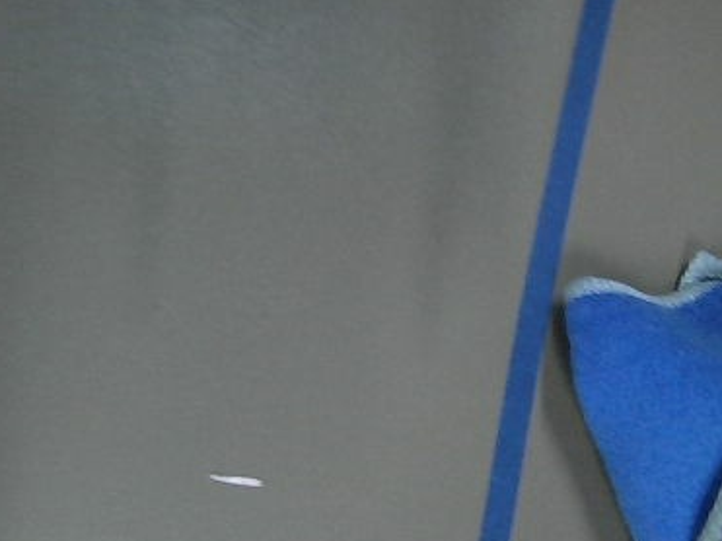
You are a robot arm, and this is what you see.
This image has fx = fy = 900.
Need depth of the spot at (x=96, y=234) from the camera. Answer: Around 10.2 inches.
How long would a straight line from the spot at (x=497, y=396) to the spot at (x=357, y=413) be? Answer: Around 1.8 inches.
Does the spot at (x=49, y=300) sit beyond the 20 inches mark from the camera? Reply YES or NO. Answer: NO.
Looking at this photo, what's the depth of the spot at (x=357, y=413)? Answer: Around 10.9 inches.
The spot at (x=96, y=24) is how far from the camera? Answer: Around 10.4 inches.
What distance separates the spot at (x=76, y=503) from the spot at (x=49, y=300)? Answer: Around 2.3 inches.
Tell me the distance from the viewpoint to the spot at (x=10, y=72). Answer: Around 10.1 inches.
